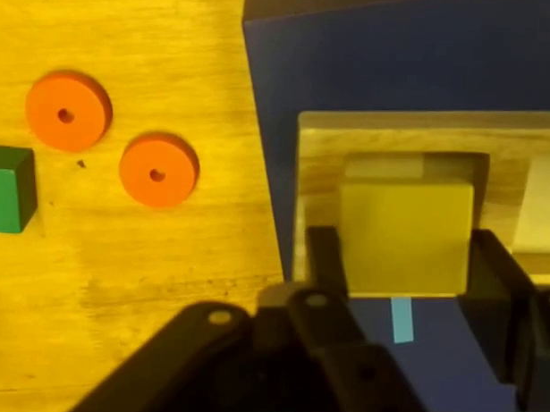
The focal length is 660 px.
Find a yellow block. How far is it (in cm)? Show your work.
Position in the image: (409, 239)
Edges: (341, 238), (469, 238)
Size in pixels = 469 − 341 = 128 px
True size ≈ 3.1 cm
Distance = focal length × true size ÷ size in pixels = 660 × 3.1 ÷ 128 = 16.0 cm
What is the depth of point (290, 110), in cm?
17.8
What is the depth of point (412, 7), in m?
0.167
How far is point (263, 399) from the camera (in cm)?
12.0
